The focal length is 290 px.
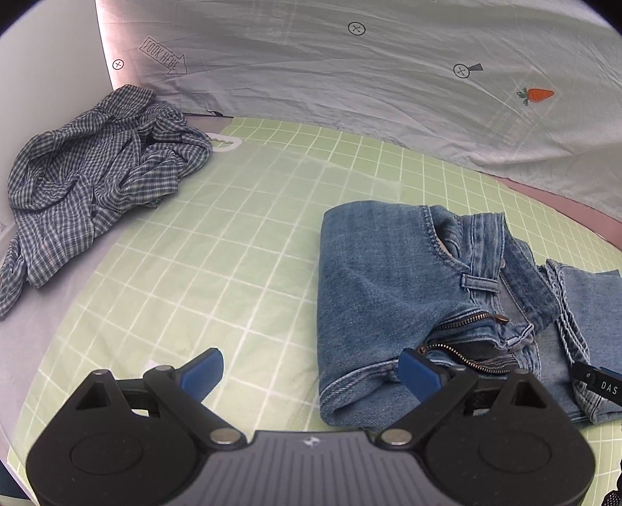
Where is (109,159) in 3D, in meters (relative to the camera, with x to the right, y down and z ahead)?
(-0.336, -0.206, 0.367)

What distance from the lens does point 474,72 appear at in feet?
1.061

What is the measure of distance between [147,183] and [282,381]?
295 mm

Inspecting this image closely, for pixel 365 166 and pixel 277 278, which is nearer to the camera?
pixel 277 278

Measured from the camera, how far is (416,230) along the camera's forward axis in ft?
0.815

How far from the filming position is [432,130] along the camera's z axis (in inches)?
17.21

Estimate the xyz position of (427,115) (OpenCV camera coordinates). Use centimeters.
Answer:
(20.6, -29.8, 42.3)

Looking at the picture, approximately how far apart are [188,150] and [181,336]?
0.951ft

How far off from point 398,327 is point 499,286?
14.7 centimetres

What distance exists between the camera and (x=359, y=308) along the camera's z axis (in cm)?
20.8

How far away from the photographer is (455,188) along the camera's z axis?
0.407m

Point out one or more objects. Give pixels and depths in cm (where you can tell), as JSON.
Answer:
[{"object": "crumpled blue checked shirt", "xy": [97, 182], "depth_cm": 33.7}, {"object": "white hanger", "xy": [225, 144]}]

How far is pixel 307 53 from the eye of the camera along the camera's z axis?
40.1cm

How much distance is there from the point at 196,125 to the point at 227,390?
0.519m

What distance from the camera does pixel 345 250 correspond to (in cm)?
24.1

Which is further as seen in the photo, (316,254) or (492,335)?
(316,254)

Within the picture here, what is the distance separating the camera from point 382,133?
46.4cm

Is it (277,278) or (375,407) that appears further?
(277,278)
